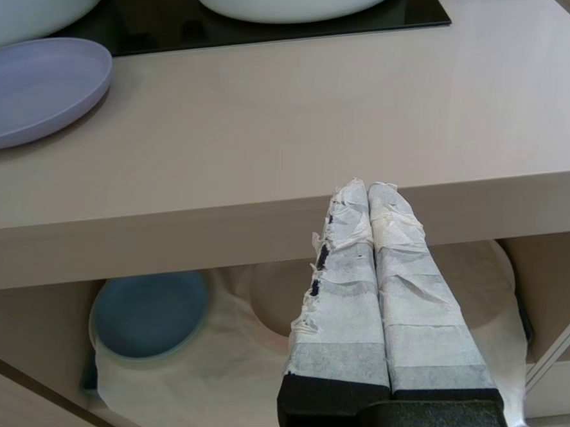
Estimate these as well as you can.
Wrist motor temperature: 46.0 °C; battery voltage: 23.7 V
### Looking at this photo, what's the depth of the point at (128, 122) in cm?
roughly 44.0 centimeters

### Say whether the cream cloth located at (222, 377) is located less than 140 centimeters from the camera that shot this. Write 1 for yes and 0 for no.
1

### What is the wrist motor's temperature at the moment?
The wrist motor temperature is 46.0 °C.

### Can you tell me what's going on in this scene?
A gripper with fingers wrapped in pale, frayed tape points toward a light-coloured counter. A lavender plate sits on the counter at the left, near white rounded items on a glossy black surface. Below the counter, a blue plate and other round pale items rest on a cream cloth.

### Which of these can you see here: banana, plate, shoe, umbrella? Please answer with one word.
Plate

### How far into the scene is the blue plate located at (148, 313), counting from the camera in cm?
roughly 76.8 centimeters

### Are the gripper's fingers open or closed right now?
The gripper is closed, with its two fingers held together.

